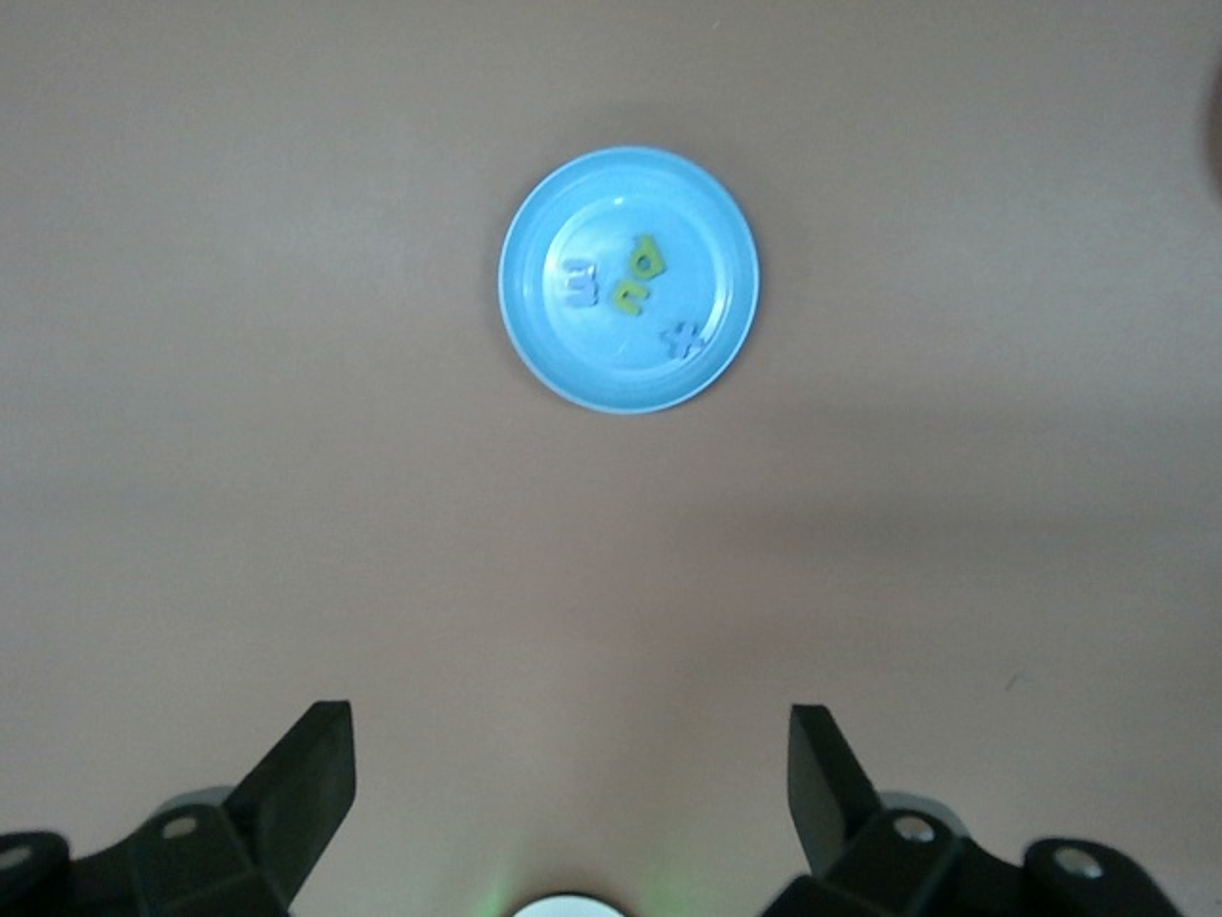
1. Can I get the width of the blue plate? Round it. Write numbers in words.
Twenty centimetres.
